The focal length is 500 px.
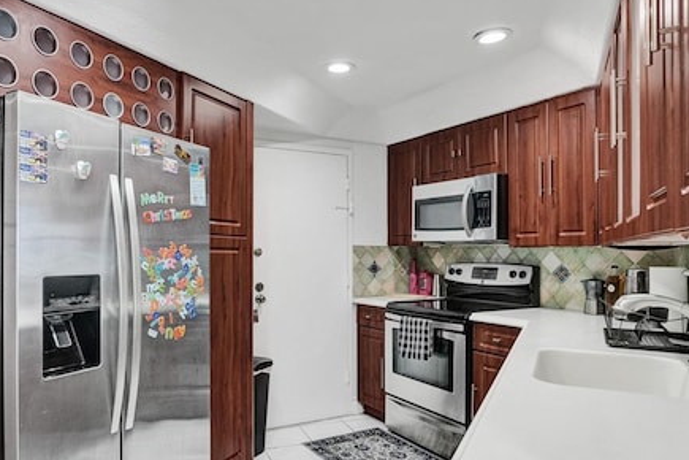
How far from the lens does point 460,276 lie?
4.05 metres

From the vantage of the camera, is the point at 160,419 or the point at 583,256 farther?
the point at 583,256

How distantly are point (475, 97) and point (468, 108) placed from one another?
10 cm

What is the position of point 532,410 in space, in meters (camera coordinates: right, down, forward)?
(0.43, 0.42, 1.20)

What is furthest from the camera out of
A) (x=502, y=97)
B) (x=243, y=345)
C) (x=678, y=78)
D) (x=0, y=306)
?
(x=502, y=97)

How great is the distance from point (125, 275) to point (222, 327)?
36.9 inches

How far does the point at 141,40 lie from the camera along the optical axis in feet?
7.07

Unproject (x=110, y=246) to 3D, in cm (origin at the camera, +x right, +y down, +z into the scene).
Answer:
(-85, 6, 174)

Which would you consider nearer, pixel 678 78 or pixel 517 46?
pixel 678 78

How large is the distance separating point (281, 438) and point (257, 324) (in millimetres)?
828

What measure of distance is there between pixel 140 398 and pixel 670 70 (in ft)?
6.22

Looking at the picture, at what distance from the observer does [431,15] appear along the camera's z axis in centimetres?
253

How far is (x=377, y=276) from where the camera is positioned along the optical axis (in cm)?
436

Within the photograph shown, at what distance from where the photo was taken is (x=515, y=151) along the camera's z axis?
3447 millimetres

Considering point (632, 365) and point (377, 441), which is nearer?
point (632, 365)

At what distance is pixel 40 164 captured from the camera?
1525 mm

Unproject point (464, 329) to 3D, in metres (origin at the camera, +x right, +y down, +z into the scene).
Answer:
(0.72, 0.61, 3.15)

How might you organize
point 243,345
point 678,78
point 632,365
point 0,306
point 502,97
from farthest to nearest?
point 502,97 → point 243,345 → point 632,365 → point 0,306 → point 678,78

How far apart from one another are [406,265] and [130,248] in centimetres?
306

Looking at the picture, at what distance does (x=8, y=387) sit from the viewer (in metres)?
1.43

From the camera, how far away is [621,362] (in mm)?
1893

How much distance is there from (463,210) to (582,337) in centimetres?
140

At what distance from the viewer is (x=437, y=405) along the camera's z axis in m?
3.28
